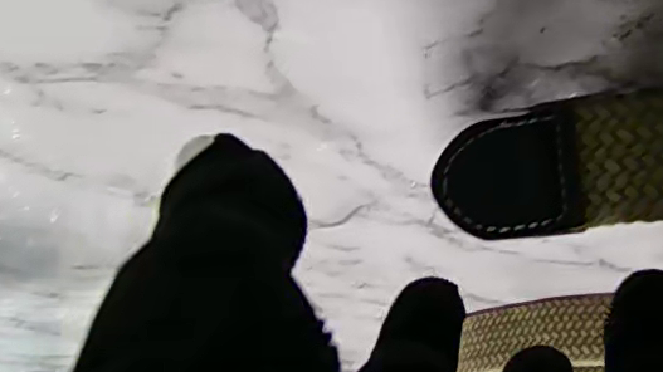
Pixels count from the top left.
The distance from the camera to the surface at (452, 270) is 30 centimetres.
